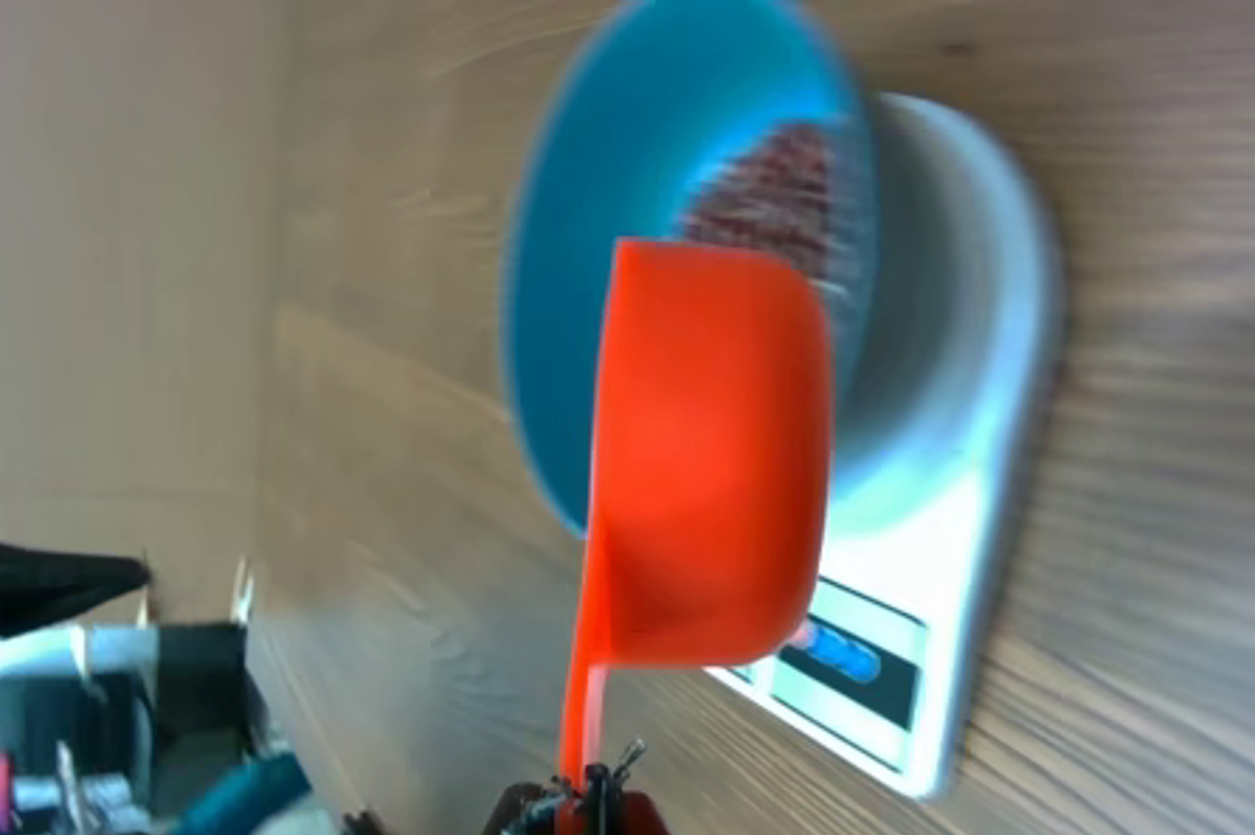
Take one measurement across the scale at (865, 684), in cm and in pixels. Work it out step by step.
Real size ~ 20.4 cm
Edge pixels: (822, 747), (1002, 146)
Size in pixels = sqrt((1002 - 822)**2 + (747 - 146)**2) = 627 px
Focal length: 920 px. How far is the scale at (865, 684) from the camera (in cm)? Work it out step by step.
Distance = focal length * real size / size in pixels = 920 * 20.4 / 627 = 29.9 cm
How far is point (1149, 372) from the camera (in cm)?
25.0
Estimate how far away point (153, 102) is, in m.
0.855
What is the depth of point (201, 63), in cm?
86.6
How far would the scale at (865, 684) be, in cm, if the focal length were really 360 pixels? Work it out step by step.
Distance = focal length * real size / size in pixels = 360 * 20.4 / 627 = 11.7 cm
